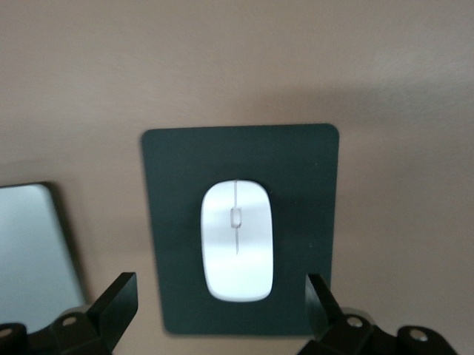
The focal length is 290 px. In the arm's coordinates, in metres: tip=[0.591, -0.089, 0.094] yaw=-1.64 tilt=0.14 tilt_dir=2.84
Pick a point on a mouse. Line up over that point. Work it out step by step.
Mouse: pixel (237, 241)
Going straight down, the gripper lands at: (229, 236)
Gap right in the image ≈ 0.005 m
Gap up in the image ≈ -0.005 m
Image right, in the arm's axes = (cos(yaw), sin(yaw)) = (cos(-1.64), sin(-1.64)) = (-0.069, -0.998)
Image up, in the arm's axes = (-sin(yaw), cos(yaw)) = (0.998, -0.069)
Move = gap right × image right + gap up × image up = 0.005 × (-0.069, -0.998) + (-0.005) × (0.998, -0.069) = (-0.005, -0.005) m
Target = tip + move = (0.591, -0.089) + (-0.005, -0.005) = (0.586, -0.094) m
Distance to move = √((-0.005)² + (-0.005)²) = 0.007 m
Already lined up (within 0.02 m)? 0.007 < 0.02, so yes
